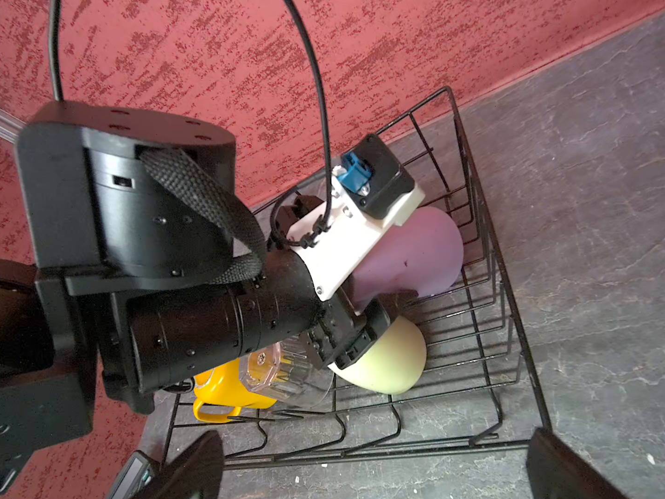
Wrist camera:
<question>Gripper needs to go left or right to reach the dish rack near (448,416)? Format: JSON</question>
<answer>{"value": "right"}</answer>
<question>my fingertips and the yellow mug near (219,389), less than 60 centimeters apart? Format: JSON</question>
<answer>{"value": true}</answer>
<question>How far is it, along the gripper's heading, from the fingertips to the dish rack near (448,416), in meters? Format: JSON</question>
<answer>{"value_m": 0.172}</answer>
